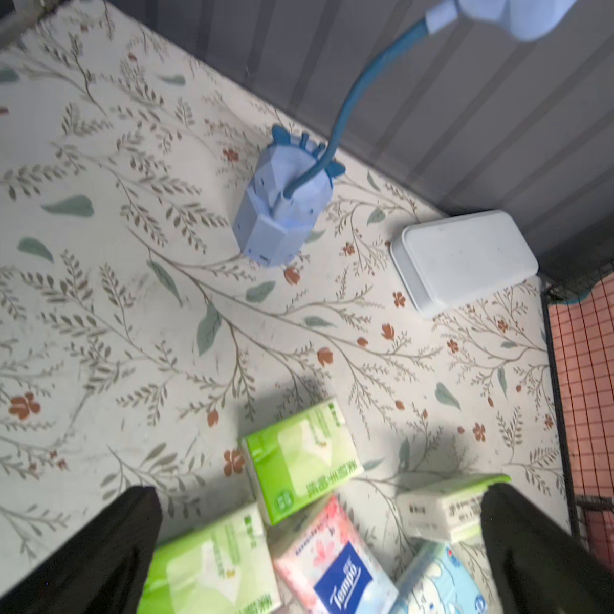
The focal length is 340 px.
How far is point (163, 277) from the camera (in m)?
0.264
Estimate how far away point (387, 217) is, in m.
0.396
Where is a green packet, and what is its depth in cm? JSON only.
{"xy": [303, 459], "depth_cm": 22.7}
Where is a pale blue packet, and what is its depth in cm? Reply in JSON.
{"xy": [436, 587], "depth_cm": 23.2}
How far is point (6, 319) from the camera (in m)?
0.214
